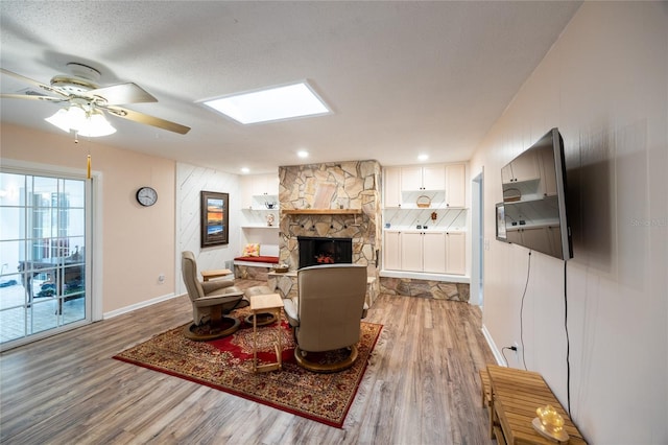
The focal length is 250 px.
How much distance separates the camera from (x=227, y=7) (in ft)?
4.09

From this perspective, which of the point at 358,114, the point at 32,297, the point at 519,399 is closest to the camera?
the point at 519,399

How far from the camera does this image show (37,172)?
3113 mm

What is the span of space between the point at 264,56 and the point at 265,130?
1.42 metres

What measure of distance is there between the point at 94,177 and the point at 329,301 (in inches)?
149

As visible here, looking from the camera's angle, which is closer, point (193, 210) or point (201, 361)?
point (201, 361)

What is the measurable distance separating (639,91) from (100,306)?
5.46m

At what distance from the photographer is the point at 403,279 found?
4.88 meters

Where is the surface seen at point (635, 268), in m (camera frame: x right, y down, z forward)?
(1.07, 0.17, 0.91)

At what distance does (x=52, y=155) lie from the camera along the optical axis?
3215 mm

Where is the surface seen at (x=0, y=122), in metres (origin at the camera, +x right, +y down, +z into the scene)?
(-3.67, -1.10, 2.80)

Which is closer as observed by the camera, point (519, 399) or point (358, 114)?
point (519, 399)

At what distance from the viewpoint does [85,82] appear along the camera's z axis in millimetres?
1725

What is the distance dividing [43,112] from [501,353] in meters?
5.15

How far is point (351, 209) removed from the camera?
15.1 ft

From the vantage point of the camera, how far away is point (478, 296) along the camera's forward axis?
4383mm

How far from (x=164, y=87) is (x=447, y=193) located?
448cm

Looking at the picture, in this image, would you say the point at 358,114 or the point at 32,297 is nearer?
the point at 358,114

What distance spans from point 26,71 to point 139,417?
2621 millimetres

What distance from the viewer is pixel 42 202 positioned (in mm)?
3189

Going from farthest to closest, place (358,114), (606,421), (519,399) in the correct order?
(358,114), (519,399), (606,421)

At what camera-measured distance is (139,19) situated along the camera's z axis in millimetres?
1319

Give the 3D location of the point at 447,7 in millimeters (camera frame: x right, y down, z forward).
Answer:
(552, -1045, 1241)
